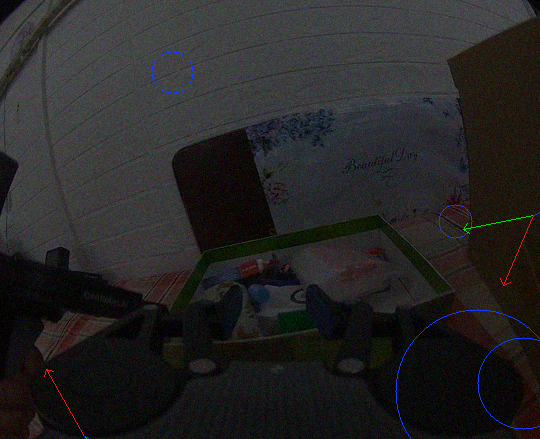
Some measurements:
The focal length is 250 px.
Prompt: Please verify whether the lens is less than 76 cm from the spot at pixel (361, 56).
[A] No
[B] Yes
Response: B

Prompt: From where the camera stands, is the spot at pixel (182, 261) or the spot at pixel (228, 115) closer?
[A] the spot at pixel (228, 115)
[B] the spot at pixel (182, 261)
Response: A

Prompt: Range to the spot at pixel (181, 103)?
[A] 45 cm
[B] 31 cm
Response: A

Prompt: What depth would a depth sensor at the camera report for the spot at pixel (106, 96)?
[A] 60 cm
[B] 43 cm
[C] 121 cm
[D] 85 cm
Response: B

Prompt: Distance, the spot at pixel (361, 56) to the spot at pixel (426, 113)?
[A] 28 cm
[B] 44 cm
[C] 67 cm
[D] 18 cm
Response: D

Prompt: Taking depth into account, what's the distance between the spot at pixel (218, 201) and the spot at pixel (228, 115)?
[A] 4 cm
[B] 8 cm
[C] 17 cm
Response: C

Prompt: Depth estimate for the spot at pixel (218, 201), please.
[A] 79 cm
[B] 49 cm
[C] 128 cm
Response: B

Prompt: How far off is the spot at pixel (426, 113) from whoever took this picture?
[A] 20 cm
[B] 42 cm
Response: B

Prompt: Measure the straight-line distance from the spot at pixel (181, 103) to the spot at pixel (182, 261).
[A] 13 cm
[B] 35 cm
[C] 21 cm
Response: B

